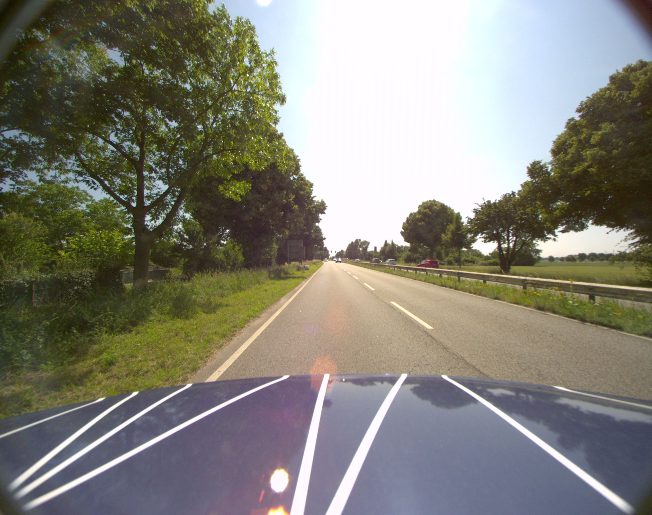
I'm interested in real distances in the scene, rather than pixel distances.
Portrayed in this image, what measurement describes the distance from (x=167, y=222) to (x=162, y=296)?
362 cm

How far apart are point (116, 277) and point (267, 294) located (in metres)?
12.6

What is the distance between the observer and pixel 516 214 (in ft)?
76.0

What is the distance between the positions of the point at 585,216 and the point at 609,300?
1708cm

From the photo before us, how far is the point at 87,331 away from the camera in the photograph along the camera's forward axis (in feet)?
13.4

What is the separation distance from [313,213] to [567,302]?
17358 millimetres

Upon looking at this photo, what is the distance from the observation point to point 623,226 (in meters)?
16.1

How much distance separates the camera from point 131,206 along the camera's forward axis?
8590 mm

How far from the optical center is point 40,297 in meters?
11.2

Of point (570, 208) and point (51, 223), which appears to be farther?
point (51, 223)

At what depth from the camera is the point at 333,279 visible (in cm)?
1765

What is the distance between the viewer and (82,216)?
25.4 m

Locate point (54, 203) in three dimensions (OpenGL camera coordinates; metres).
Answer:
(-29.61, 6.15, -24.85)

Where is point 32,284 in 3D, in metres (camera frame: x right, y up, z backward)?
(-13.86, -1.14, -10.75)

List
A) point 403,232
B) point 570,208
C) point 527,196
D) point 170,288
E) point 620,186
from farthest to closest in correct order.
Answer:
point 403,232, point 570,208, point 527,196, point 620,186, point 170,288

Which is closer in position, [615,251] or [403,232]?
[615,251]

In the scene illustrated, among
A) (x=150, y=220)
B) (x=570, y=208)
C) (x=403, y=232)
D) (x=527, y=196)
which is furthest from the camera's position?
(x=403, y=232)

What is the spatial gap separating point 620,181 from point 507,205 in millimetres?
11910

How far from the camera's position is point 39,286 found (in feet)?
36.6

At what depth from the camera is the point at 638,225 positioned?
595 inches

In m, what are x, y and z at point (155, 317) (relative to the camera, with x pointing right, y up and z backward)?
(-4.31, -1.43, -5.73)

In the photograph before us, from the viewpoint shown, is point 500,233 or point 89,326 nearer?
point 89,326

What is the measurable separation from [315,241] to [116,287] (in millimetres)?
47342
